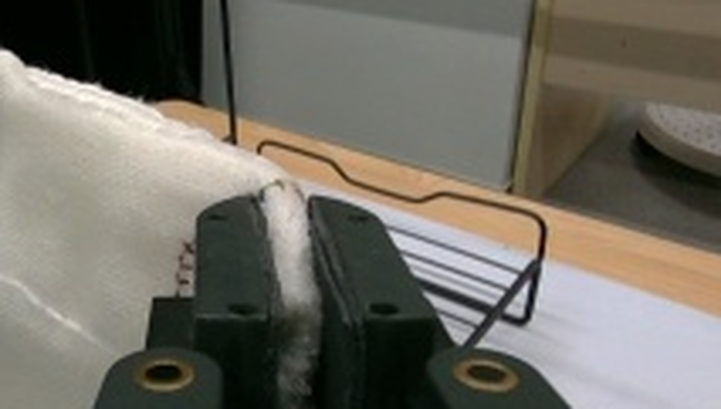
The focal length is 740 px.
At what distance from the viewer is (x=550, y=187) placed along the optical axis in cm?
181.9

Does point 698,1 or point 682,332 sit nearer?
point 682,332

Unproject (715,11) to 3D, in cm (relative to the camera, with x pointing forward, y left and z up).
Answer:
(135.1, -57.7, 32.0)

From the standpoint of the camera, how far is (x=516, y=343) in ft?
1.308

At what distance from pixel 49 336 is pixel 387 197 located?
43.6 cm

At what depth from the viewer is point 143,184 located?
0.133m

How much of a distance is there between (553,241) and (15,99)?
1.381 ft

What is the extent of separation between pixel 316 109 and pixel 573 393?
150.6cm

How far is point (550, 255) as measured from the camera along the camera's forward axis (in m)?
0.504

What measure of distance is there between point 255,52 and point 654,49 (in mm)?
892

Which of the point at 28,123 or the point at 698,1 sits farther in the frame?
the point at 698,1

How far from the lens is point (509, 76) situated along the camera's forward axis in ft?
5.053

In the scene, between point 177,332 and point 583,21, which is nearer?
point 177,332

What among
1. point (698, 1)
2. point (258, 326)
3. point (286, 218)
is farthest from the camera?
point (698, 1)

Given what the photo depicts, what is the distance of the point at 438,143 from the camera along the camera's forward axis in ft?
5.553

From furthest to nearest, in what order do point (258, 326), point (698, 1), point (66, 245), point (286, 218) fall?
1. point (698, 1)
2. point (66, 245)
3. point (286, 218)
4. point (258, 326)

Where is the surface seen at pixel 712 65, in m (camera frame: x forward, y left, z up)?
(1.386, -0.586, 0.237)

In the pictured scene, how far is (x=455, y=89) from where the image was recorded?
1.616 m

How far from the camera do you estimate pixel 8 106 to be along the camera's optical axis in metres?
0.154

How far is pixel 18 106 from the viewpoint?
0.503 ft

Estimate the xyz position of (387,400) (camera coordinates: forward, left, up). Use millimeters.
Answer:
(80, -3, -21)

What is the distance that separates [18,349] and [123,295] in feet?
0.123

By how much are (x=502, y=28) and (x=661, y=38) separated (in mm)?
272
